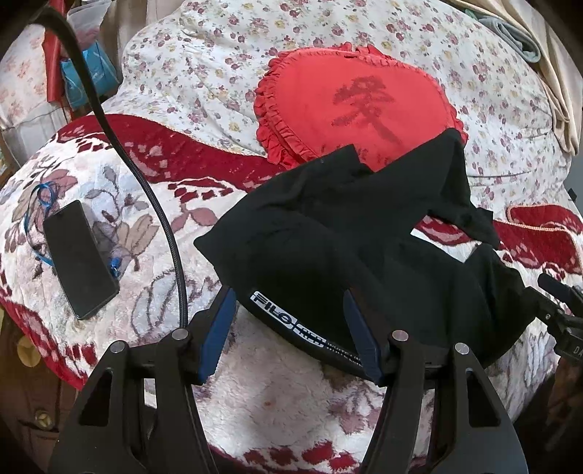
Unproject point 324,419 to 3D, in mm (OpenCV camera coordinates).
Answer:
(31, 158, 146)

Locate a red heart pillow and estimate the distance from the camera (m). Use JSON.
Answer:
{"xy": [350, 106], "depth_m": 0.306}

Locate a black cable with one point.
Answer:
[146,190]

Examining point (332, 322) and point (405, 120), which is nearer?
point (332, 322)

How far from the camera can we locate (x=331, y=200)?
9.92 inches

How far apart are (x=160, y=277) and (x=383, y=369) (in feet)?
0.76

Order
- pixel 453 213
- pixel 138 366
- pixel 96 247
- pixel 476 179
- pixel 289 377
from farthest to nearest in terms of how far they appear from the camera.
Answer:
pixel 476 179, pixel 453 213, pixel 96 247, pixel 289 377, pixel 138 366

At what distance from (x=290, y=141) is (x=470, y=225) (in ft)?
1.11

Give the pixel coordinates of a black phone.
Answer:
(78, 259)

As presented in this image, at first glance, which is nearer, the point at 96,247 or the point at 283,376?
the point at 283,376

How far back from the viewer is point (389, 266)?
8.32 inches

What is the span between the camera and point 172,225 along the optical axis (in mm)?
273

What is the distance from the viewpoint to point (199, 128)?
442mm

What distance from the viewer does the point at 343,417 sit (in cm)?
14.6

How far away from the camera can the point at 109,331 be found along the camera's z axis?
0.17m

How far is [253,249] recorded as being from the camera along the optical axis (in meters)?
0.21

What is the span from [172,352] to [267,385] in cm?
13.2

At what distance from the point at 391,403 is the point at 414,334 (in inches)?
6.68

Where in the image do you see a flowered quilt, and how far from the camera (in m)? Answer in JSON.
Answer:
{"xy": [204, 73], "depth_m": 0.405}

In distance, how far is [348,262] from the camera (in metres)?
0.20

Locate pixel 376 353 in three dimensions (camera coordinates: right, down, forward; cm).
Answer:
(3.1, 4.1, 6.8)
